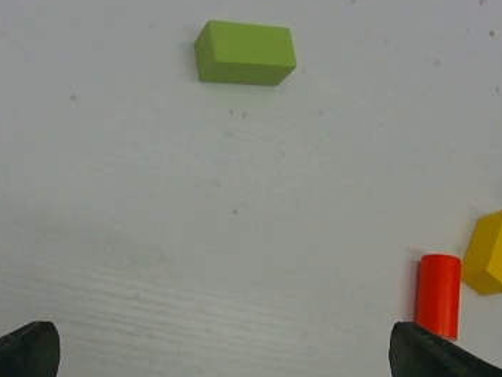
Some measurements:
Operator: Is 'go right' good advice for getting the gripper to the yellow block @ (499, 241), judging by the camera view?
Options: no | yes
Robot: yes
Operator: When a scanner sweeps this picture from top to bottom, does it reach the red cylinder @ (440, 269) later than the green block @ (234, 53)?
Options: yes | no
Robot: yes
Operator: To decrease the gap between the red cylinder @ (440, 269) and the green block @ (234, 53) by moving only the red cylinder @ (440, 269), do I sweep it right or left in the image?
Options: right | left
Robot: left
Operator: Facing the camera, which way do I nudge the green block @ (234, 53) so it gets nearer the red cylinder @ (440, 269), my right or left?
Options: right | left
Robot: left
Operator: With columns numbered from the right edge, is the column shift that would bring the yellow block @ (499, 241) to the centre positive or negative?
Options: negative | positive
Robot: positive
